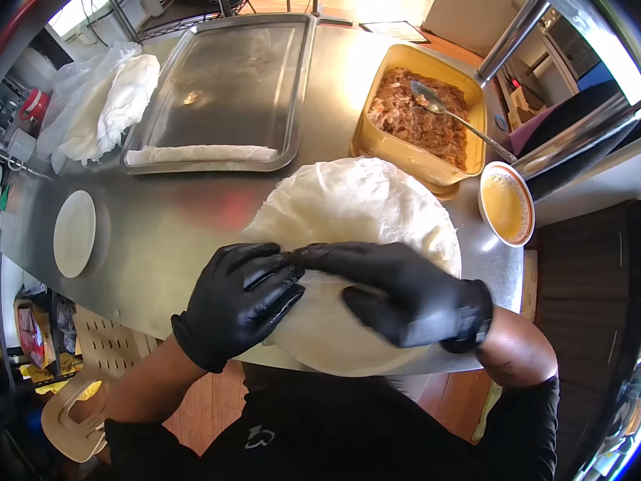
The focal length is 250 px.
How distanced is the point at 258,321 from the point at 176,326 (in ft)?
0.284

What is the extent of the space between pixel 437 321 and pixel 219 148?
1.005 ft

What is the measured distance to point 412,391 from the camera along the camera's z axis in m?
0.451

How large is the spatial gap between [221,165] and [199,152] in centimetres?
3.6

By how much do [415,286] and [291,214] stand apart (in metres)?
0.152

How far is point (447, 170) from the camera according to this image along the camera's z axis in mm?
249

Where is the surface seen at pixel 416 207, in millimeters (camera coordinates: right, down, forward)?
(111, -38, 269)

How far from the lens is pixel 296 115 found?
29.8cm

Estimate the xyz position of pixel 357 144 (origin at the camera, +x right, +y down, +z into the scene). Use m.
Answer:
(0.048, -0.125, 0.302)

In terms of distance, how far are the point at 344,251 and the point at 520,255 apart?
0.332 meters

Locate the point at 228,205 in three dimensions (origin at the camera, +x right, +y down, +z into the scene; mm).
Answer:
(-170, -65, 431)

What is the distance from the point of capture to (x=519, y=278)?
11.90 inches

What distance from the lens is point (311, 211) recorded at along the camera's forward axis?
0.879 ft

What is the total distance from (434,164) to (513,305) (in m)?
0.261

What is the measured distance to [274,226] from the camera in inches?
10.33

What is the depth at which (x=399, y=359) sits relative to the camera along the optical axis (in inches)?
10.08

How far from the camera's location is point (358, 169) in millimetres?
271

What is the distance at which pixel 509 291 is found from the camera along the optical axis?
296 millimetres
